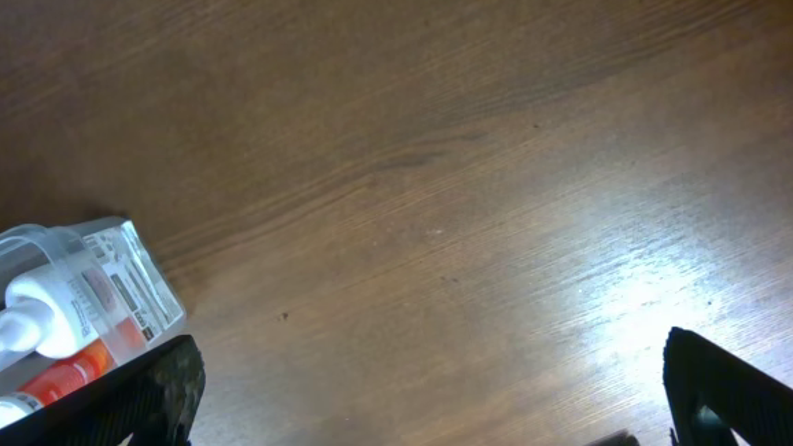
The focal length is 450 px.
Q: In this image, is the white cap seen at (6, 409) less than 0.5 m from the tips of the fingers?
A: Yes.
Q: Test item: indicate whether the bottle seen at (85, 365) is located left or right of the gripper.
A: Left.
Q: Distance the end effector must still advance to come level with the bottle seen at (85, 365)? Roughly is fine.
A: 16 cm.
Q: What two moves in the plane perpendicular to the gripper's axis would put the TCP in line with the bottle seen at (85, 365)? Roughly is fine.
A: Left by 23 cm, down by 16 cm.
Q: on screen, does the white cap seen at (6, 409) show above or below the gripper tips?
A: Below.
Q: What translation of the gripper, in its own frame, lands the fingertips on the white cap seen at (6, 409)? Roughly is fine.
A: Left by 24 cm, down by 15 cm, forward by 11 cm.
